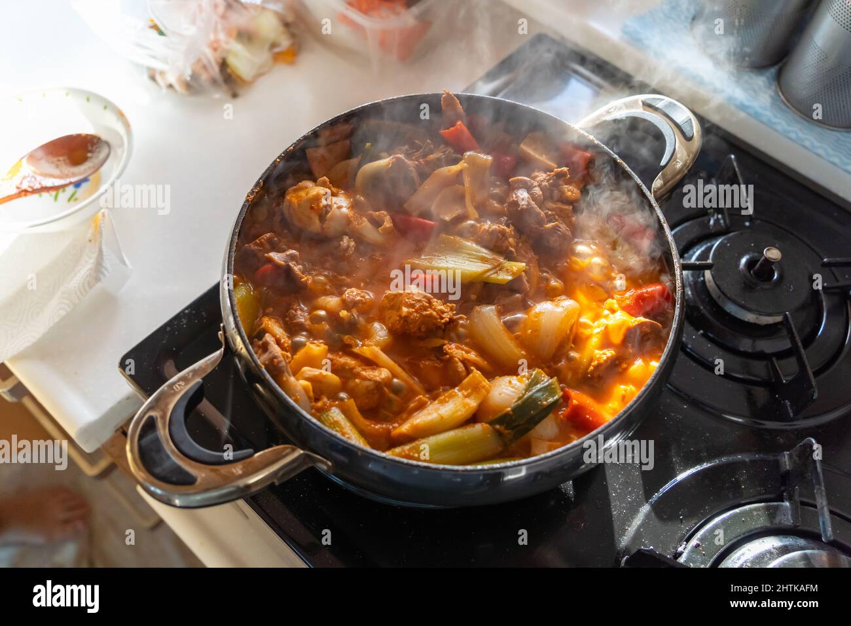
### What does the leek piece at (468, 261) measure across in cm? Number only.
2.7

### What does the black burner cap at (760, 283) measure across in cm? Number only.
7.6

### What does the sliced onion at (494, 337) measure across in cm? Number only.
2.1

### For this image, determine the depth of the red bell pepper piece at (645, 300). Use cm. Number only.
64.7

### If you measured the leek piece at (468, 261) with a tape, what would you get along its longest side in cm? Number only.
7.8

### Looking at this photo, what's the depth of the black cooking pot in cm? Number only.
54.1

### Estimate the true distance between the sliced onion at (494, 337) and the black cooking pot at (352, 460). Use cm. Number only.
13.9

